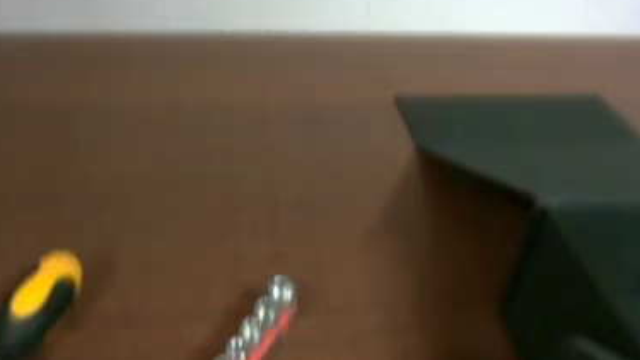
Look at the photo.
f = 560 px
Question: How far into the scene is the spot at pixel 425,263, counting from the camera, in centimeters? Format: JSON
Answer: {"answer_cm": 35.2}

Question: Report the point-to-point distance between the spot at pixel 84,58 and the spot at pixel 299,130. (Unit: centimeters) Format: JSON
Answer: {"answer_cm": 24.4}

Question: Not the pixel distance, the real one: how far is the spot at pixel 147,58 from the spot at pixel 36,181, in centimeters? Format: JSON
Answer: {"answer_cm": 20.7}

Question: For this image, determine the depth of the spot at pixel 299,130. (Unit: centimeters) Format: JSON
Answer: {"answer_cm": 46.2}

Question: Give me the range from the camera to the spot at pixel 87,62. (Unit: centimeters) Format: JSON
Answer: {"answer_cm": 53.2}

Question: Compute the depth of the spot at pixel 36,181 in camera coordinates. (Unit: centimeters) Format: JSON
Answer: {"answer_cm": 38.4}

